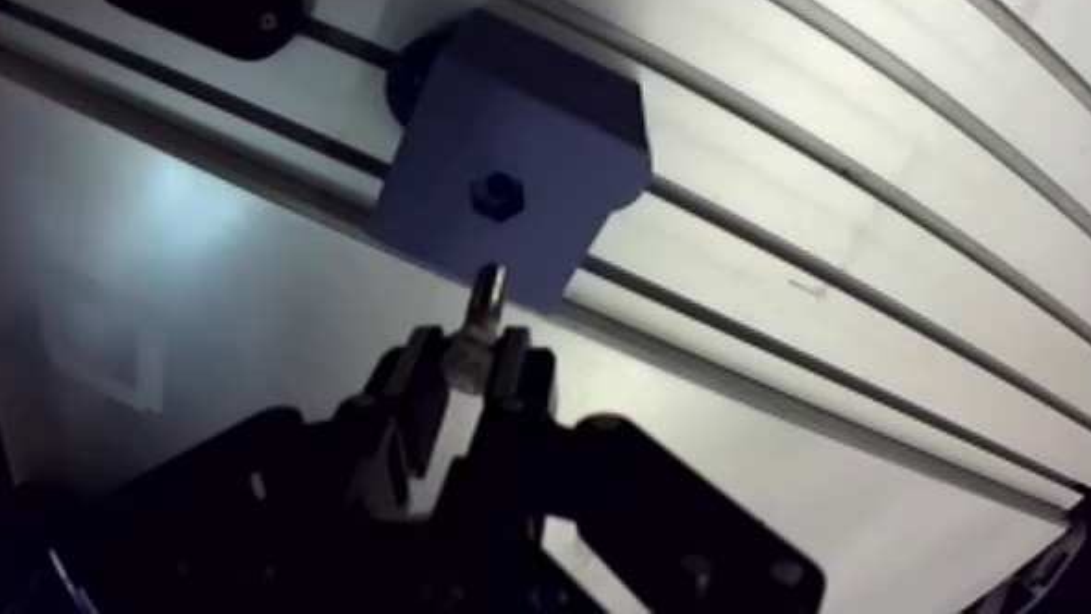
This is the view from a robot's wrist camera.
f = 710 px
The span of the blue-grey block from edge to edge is 7.4 cm.
